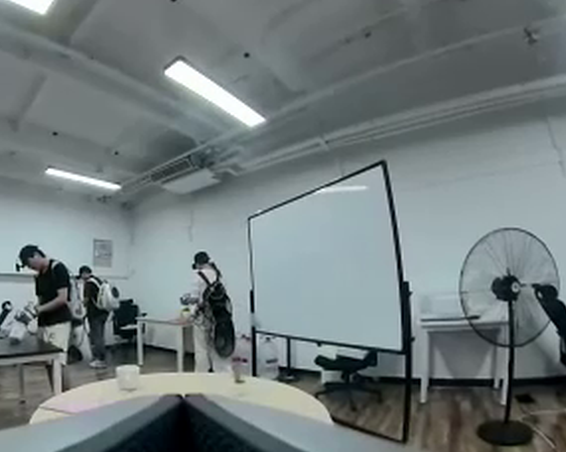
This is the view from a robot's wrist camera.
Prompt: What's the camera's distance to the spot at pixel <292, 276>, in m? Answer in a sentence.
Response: The distance from the camera to the spot at pixel <292, 276> is 1.921 metres.

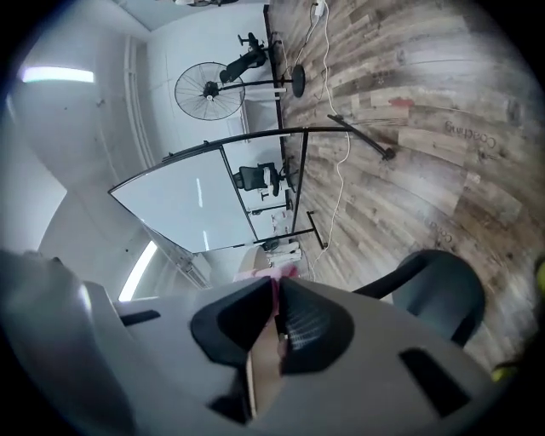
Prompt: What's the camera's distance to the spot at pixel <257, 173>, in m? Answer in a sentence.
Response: The distance from the camera to the spot at pixel <257, 173> is 2.246 metres.

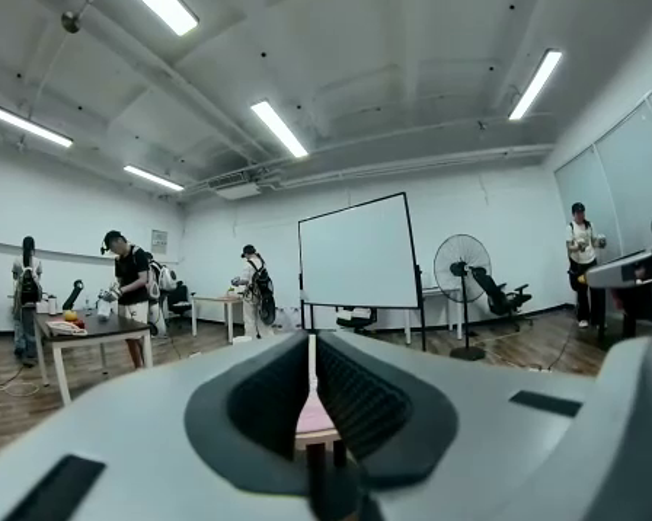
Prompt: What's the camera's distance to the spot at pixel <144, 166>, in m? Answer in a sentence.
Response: The distance from the camera to the spot at pixel <144, 166> is 3.201 metres.

